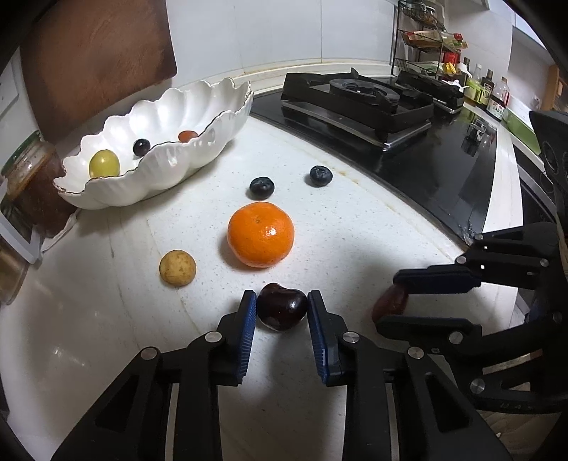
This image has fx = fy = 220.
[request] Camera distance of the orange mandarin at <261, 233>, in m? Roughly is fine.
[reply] 0.13
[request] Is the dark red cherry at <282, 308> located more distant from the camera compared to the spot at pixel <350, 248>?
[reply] No.
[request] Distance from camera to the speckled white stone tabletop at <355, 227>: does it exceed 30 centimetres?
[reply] No.
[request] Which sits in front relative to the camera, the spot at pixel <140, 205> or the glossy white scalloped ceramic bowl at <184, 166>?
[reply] glossy white scalloped ceramic bowl at <184, 166>
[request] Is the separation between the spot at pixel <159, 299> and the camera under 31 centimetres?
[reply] Yes.
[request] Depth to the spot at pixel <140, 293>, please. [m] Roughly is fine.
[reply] 0.15
